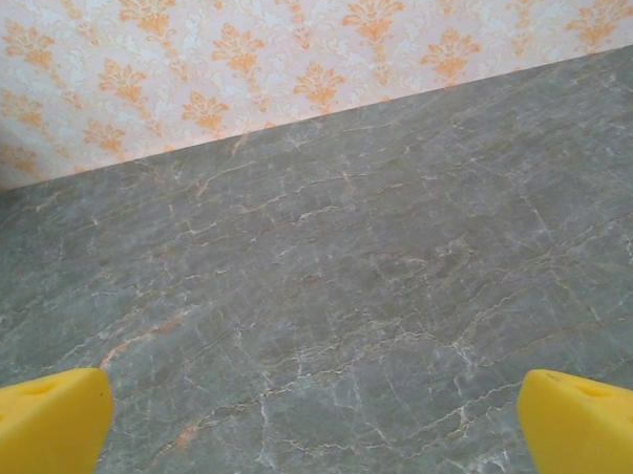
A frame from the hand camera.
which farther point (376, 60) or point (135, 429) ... point (376, 60)
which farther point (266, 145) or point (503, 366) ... point (266, 145)
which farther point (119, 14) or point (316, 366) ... point (119, 14)
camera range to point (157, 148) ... 21 inches
